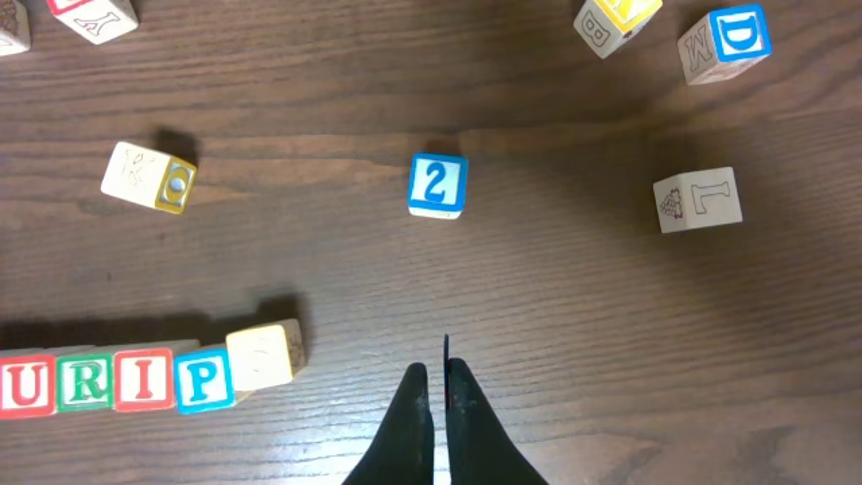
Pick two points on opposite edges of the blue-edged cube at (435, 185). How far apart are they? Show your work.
Physical size ≈ 3.0 cm
Edges: (409, 183), (465, 189)
Size in pixels = √((465 - 409)² + (189 - 183)²) = 56 px
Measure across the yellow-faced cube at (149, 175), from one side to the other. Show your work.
Physical size ≈ 2.9 cm
Edges: (141, 203), (157, 152)
Size in pixels = √((157 - 141)² + (203 - 152)²) = 53 px
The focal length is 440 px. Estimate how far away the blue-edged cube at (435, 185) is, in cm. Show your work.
Distance from the camera = focal length · physical size / size in pixels = 440 · 3.0 / 56 = 23.6 cm
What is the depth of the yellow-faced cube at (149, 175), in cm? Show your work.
Distance from the camera = focal length · physical size / size in pixels = 440 · 2.9 / 53 = 24.1 cm
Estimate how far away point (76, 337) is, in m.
0.255
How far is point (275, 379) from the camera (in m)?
0.223
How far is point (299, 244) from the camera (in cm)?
25.9
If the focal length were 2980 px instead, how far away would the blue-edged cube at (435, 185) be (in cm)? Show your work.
Distance from the camera = focal length · physical size / size in pixels = 2980 · 3.0 / 56 = 159.6 cm
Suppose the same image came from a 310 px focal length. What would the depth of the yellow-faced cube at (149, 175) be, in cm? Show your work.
Distance from the camera = focal length · physical size / size in pixels = 310 · 2.9 / 53 = 17.0 cm
